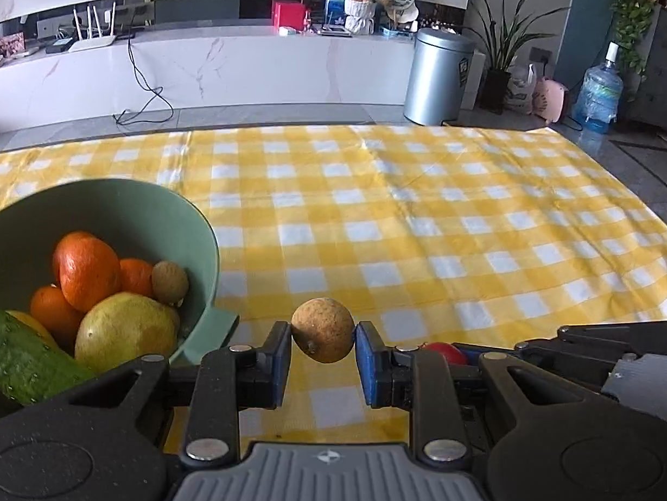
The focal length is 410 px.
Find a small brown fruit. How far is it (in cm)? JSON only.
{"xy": [323, 329], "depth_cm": 14.7}
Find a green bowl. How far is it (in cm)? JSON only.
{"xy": [212, 253], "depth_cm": 21.7}
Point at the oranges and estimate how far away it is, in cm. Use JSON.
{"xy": [88, 269], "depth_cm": 21.1}
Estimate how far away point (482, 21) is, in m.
1.830
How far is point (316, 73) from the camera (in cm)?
162.3
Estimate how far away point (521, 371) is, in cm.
8.7
